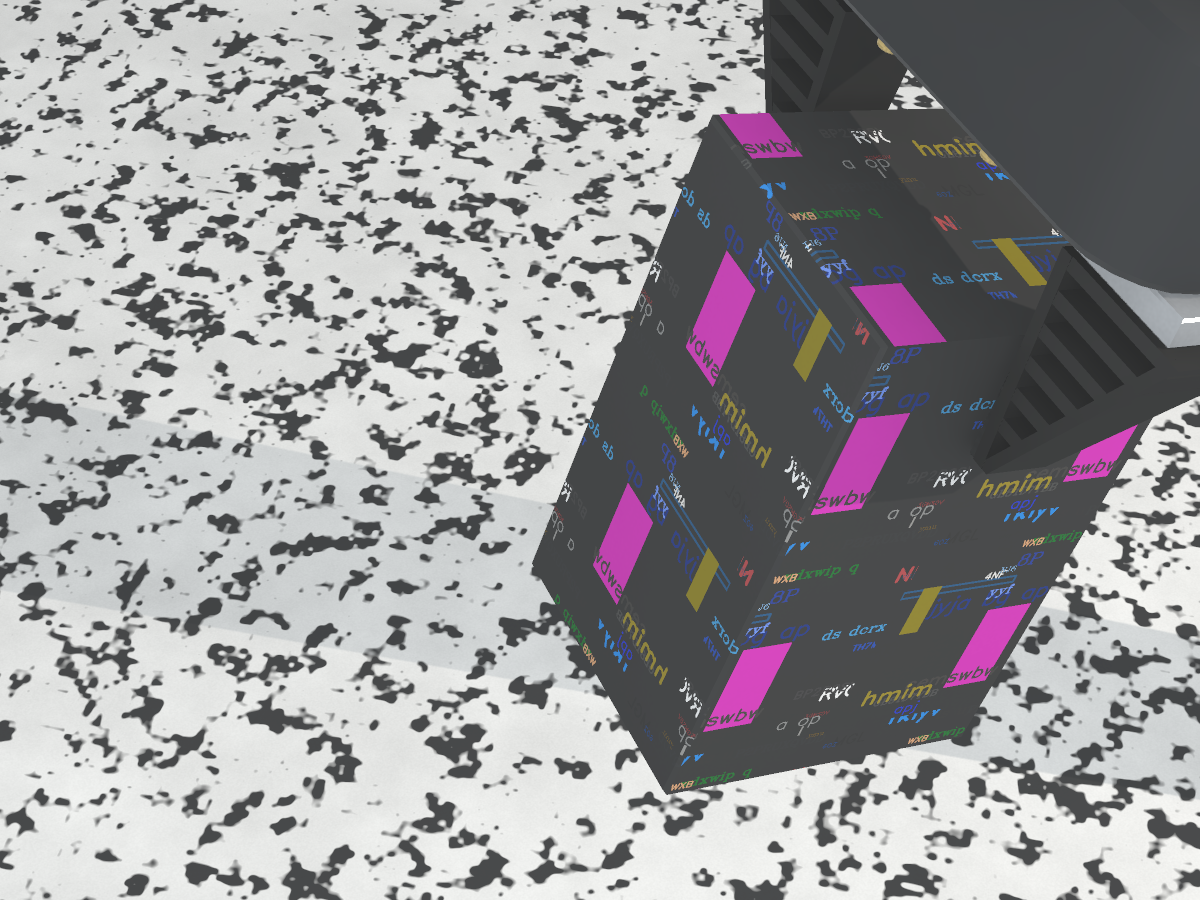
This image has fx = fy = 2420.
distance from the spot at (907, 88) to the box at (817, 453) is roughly 77.3 centimeters
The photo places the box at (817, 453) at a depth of 42.1 centimeters.
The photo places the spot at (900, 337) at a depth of 40.6 centimeters.
